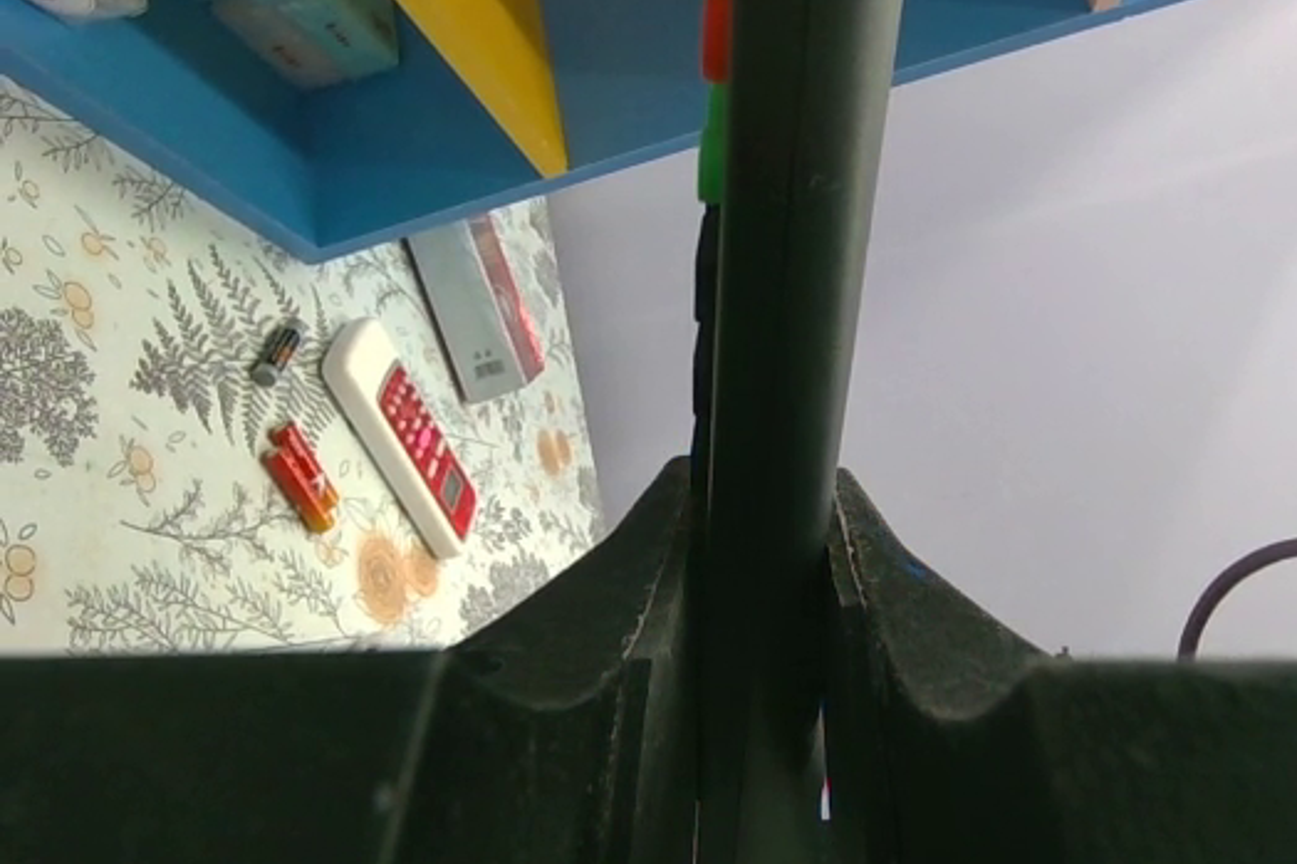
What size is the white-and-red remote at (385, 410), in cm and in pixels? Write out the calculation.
Actual size ≈ 13.2 cm
Endpoints: (341, 331), (461, 545)
Apparent size = sqrt((461 - 341)^2 + (545 - 331)^2) = 245 px
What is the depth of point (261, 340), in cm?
42.4
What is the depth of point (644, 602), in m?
0.09
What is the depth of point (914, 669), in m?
0.07
